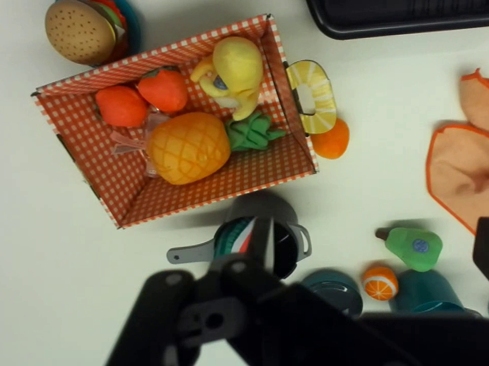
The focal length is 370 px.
Q1. would the toy pineapple near 190,147 be more than 6 inches across
Reply YES or NO.
A1. NO

Q2. The toy pineapple near 190,147 and the yellow toy near 238,66: distance (inches)?
A2. 4.5 inches

